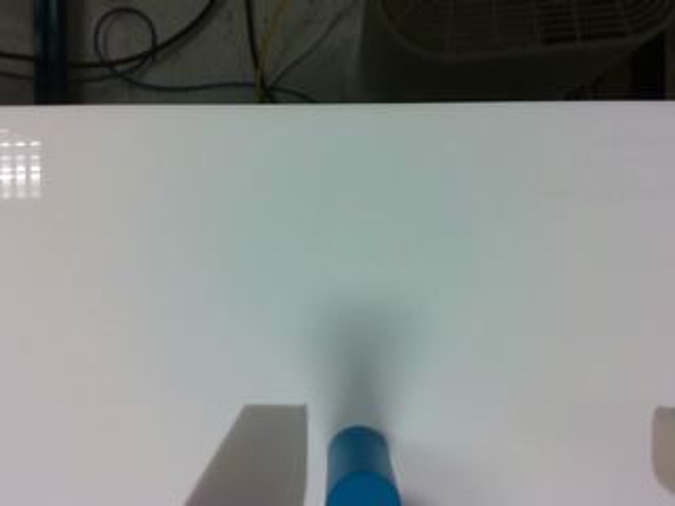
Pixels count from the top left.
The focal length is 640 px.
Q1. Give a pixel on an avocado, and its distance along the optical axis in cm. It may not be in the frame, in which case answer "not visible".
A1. not visible

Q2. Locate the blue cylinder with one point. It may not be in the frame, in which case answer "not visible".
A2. (361, 473)

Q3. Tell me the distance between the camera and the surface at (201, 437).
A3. 29.9 cm

